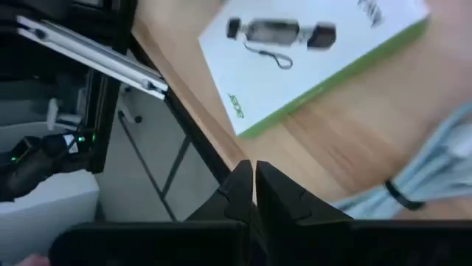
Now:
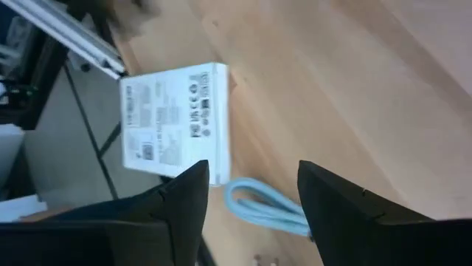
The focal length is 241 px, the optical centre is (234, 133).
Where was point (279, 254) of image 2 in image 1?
hidden
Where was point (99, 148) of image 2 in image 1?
[161, 190]
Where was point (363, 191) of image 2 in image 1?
on the gripper
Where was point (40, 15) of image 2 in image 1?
[92, 56]
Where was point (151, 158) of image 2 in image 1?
hidden
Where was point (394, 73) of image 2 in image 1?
out of view
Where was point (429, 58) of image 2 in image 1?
out of view
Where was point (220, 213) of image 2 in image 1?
hidden
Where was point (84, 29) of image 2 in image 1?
[128, 59]
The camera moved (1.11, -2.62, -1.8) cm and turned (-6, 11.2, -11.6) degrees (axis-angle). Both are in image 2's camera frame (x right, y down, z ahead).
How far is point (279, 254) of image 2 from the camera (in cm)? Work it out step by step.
Match in image 1: hidden, so can't triangulate
Estimated depth: about 15.8 cm
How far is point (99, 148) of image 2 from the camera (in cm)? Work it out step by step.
Match in image 1: (161, 190)
Lens distortion: small
With the camera's turn undone = (161, 190) rotated by (6, -11.2, 11.6) degrees = (99, 146)
Shift in y = 146 - 148 = -2 px, too small to triangulate
Estimated depth: about 206.7 cm
